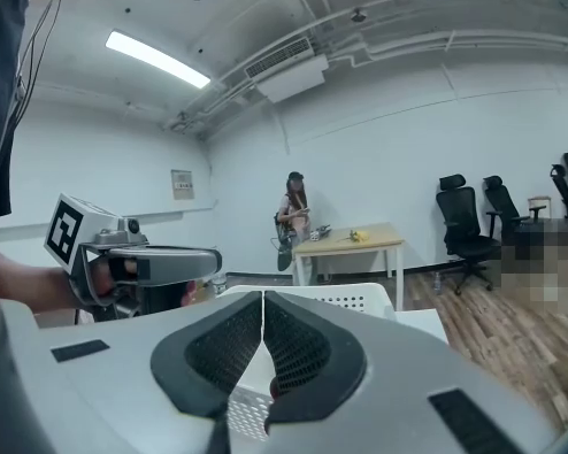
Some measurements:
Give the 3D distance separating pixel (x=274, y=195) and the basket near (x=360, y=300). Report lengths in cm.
256.5
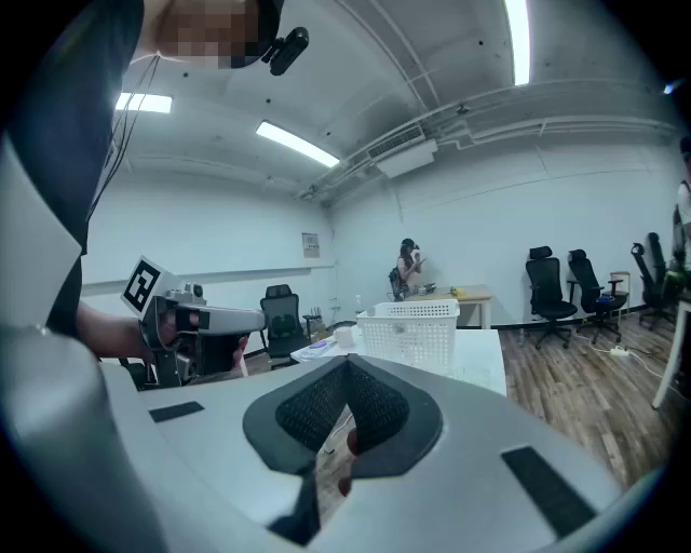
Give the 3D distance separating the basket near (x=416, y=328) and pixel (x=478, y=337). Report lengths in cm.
46.2
